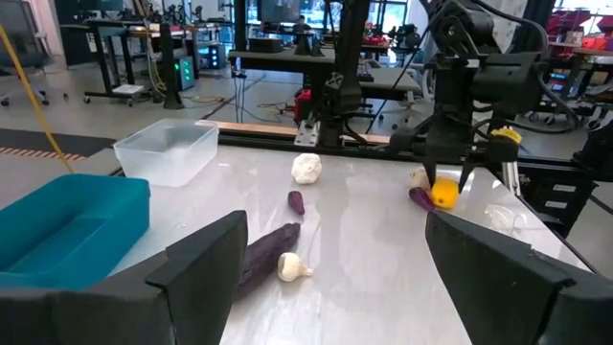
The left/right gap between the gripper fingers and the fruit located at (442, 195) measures 8.1 in to the right.
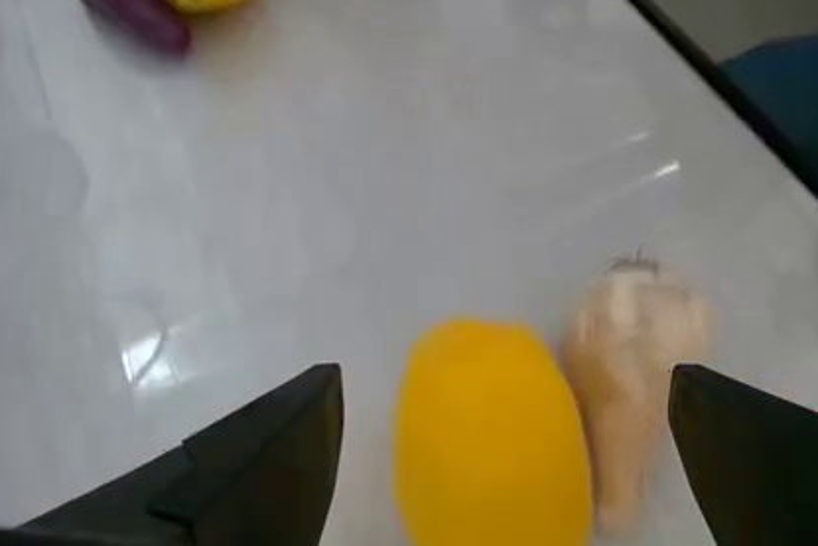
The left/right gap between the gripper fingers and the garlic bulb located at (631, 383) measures 1.2 in to the right.
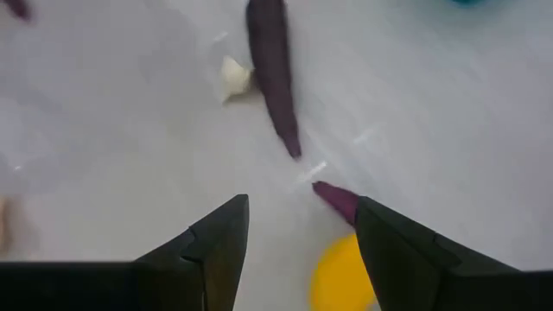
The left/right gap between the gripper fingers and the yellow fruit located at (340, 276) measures 1.2 in to the right.
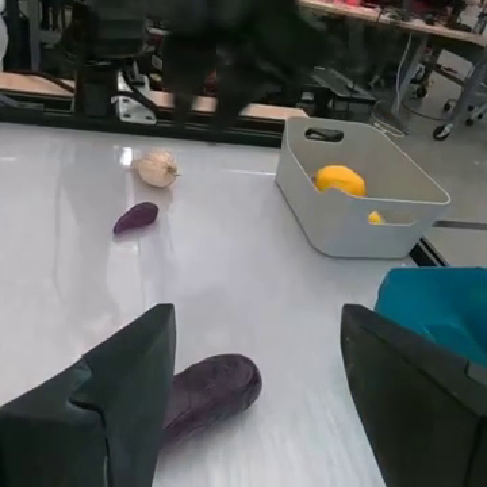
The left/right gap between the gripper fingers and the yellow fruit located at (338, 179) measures 4.6 in to the right.
